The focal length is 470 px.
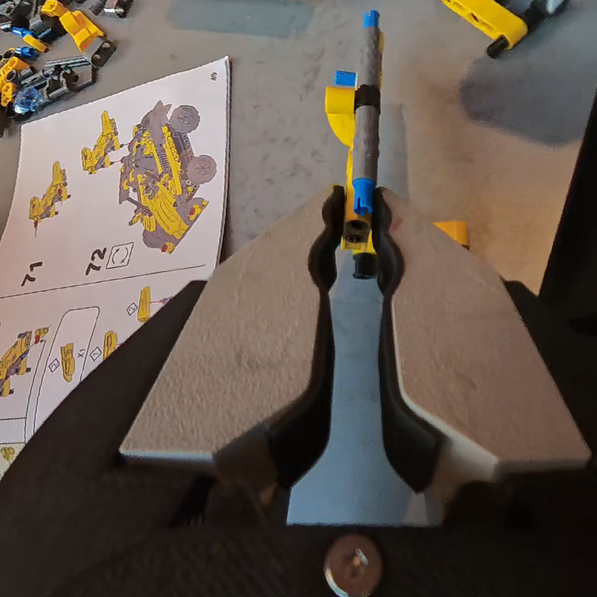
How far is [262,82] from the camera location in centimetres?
20.2

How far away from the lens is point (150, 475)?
0.228ft

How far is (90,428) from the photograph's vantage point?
7.5 cm

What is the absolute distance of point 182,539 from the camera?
58mm

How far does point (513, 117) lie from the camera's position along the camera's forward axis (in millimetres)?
150

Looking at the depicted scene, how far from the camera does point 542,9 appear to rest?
143 millimetres

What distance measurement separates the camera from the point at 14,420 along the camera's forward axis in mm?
202

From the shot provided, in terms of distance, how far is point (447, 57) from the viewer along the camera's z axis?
16.4cm

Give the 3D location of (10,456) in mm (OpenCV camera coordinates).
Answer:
(-103, 55, 202)

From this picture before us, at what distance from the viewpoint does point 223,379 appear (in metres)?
0.08
